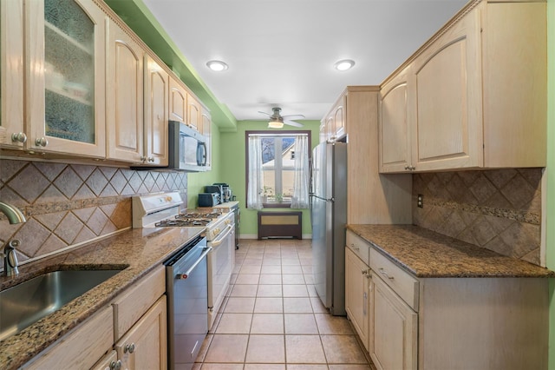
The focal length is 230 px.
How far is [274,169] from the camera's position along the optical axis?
519 centimetres

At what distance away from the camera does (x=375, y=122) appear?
6.93 feet

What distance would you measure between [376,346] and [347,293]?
0.63m

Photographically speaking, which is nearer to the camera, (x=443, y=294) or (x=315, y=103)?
(x=443, y=294)

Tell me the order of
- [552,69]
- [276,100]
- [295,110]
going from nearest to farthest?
1. [552,69]
2. [276,100]
3. [295,110]

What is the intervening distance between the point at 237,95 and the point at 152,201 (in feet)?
6.66

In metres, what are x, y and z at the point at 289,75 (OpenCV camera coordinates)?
(0.14, -1.28, 2.71)

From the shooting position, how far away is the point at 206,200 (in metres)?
3.41

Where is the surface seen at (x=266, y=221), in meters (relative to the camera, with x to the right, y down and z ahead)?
(-0.23, 0.79, 4.98)

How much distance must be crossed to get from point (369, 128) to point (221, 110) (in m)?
2.49

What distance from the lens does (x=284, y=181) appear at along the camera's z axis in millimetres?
5207

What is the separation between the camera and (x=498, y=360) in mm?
1071

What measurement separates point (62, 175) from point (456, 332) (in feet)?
7.20

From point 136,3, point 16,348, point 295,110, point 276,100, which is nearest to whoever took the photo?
point 16,348

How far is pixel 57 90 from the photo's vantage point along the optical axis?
101 centimetres

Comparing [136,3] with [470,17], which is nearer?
[470,17]

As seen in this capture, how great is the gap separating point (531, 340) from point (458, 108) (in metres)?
1.14

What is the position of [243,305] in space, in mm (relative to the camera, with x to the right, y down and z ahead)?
(-358, 1254, 2426)

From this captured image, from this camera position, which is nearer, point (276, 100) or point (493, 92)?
point (493, 92)

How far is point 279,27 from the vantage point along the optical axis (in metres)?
1.86

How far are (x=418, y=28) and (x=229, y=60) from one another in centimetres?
171

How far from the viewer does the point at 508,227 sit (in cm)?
127

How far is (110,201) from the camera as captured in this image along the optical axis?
1.70 meters
